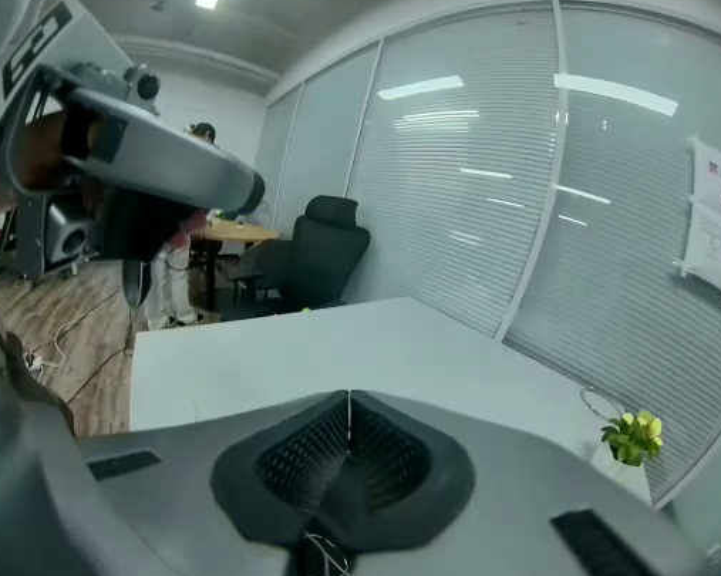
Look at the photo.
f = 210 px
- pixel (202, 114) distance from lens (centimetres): 169
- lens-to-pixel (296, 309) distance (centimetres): 124
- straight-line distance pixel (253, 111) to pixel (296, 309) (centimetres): 262
